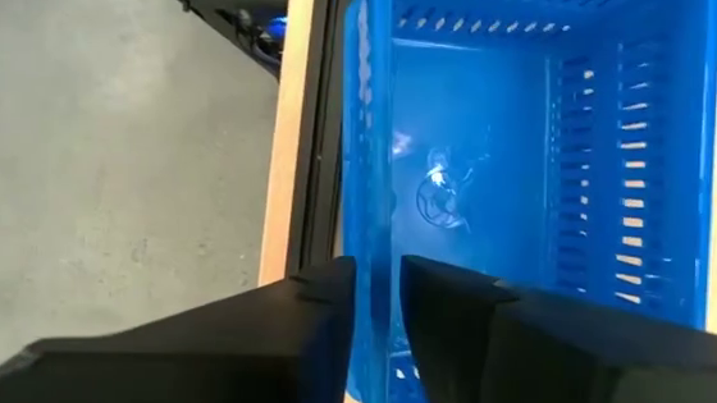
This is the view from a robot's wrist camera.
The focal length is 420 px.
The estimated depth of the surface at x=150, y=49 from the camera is 95 cm.
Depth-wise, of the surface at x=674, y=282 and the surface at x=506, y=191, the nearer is the surface at x=674, y=282.
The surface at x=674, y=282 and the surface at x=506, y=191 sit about 7 cm from each other.
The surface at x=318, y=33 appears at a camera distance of 19 cm.
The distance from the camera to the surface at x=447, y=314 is 7 cm.
